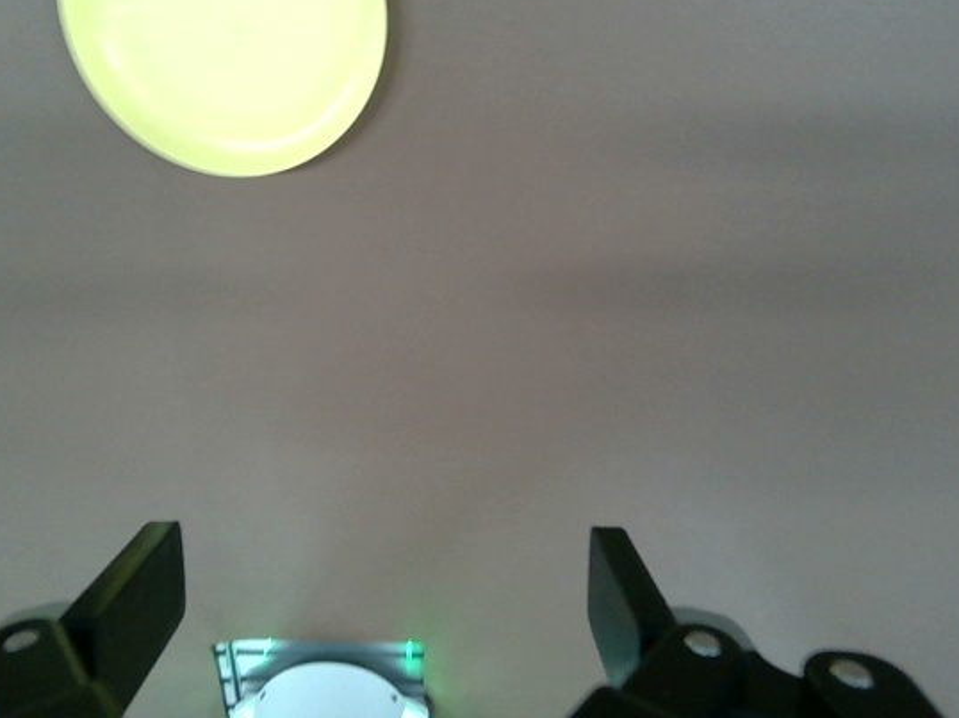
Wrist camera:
What distance along the pointing axis separates the jaws from the yellow plate near (223, 18)?
26.8 cm
Using the camera on my hand, how far up or down is the yellow plate near (223, 18) from where I point?
19.3 cm up
Horizontally speaking, is the yellow plate near (223, 18) right of the tool tip? Return a boolean.
False
